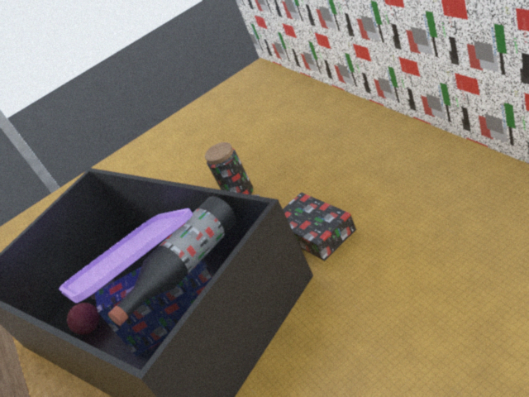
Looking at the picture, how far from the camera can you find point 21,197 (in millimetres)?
3969

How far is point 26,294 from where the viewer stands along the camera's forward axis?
1343 millimetres

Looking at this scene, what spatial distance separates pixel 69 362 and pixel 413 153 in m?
0.894

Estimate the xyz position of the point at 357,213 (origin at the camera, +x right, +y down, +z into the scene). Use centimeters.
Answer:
(20.9, 3.4, 129.5)

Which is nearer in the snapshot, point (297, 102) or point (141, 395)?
point (141, 395)

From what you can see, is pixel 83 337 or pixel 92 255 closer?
pixel 83 337

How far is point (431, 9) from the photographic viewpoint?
46.54 inches

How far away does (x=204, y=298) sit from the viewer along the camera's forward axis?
952 millimetres

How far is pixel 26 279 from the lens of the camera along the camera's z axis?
133.9cm

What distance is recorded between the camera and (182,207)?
1288mm

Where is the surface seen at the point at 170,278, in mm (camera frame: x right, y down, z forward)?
(-169, 144, 1036)

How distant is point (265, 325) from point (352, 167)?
50.7 cm

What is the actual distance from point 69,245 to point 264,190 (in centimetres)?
50.3

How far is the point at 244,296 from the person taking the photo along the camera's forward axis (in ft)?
3.386

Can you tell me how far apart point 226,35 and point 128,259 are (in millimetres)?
4067

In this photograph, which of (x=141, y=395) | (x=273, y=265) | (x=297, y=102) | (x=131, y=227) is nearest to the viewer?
(x=141, y=395)

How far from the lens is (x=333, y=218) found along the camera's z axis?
4.042ft

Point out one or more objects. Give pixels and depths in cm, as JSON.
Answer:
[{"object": "ball", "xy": [83, 318], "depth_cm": 127.4}, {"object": "box", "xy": [318, 225], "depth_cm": 123.3}]
